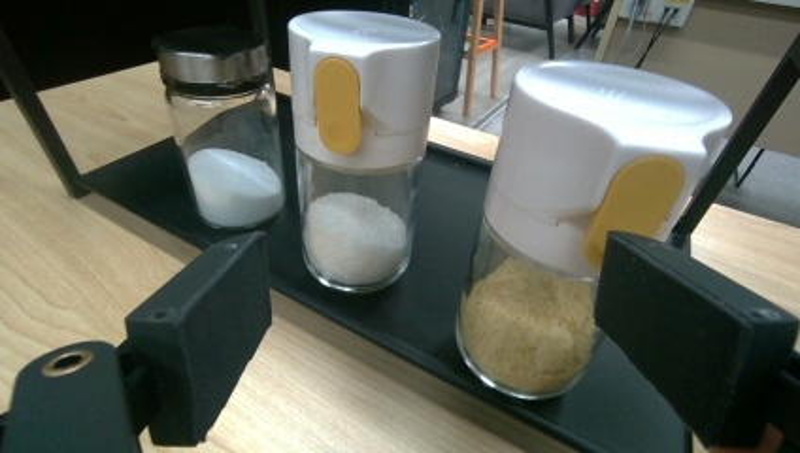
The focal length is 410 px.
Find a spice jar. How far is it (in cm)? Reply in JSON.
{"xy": [216, 65], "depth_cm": 19.6}
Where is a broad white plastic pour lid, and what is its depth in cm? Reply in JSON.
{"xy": [378, 48], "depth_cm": 13.6}
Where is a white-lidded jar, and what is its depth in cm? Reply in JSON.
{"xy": [616, 129], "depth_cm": 9.7}
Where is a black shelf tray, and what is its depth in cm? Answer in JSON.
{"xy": [612, 416], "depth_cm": 17.6}
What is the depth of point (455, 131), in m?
0.405
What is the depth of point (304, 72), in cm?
14.5
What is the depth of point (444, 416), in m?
0.184
